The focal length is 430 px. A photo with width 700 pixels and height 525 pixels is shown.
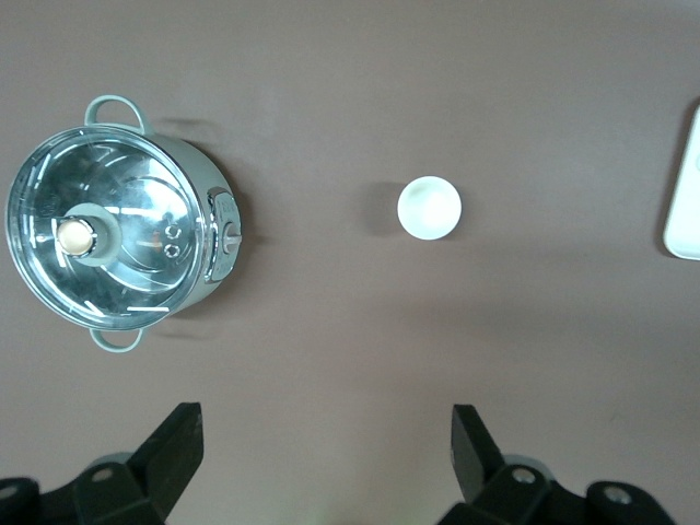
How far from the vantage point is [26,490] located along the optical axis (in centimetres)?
10.1

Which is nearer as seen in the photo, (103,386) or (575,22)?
(575,22)

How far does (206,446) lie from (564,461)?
0.57 meters

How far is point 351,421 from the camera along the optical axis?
0.66 metres

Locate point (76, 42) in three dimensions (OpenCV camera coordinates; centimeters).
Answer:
(-38.6, -31.3, 58.5)

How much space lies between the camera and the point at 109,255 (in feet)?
1.52

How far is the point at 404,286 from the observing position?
2.034ft

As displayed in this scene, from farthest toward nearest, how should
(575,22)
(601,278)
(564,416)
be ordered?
(564,416)
(601,278)
(575,22)

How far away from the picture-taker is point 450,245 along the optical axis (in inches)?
23.87

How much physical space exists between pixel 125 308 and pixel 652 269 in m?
0.72

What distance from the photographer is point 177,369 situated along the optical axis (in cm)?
66.3

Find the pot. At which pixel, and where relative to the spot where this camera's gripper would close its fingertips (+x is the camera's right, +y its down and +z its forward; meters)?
(115, 225), offset (-0.249, -0.107, 0.295)

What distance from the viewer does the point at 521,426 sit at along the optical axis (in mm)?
648

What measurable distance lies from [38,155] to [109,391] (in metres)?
0.38

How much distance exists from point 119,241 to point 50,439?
1.518ft

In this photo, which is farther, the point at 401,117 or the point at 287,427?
the point at 287,427

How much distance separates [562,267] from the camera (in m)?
0.60

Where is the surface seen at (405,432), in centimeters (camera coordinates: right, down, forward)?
(8.1, 25.8, 66.1)
